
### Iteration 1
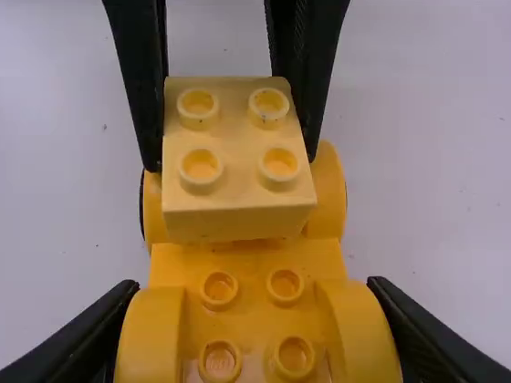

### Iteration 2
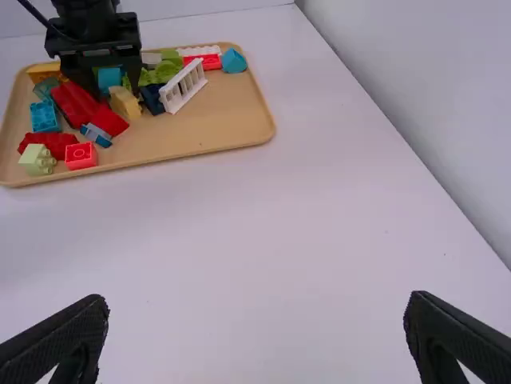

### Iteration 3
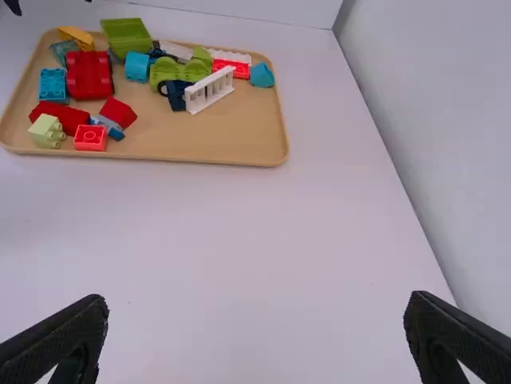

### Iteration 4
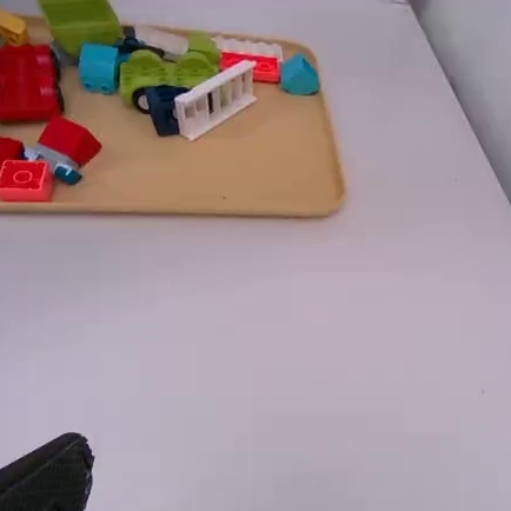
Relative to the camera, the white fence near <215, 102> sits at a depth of 44.3 cm.
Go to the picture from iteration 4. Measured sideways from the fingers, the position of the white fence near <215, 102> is 9.4 cm left.
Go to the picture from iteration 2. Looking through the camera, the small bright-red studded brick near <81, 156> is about 39.3 cm away.
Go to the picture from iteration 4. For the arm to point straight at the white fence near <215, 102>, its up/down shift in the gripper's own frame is 4.1 cm up.
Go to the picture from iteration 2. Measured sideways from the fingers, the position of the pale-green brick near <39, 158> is 27.0 cm left.
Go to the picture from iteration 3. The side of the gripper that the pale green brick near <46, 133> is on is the left.
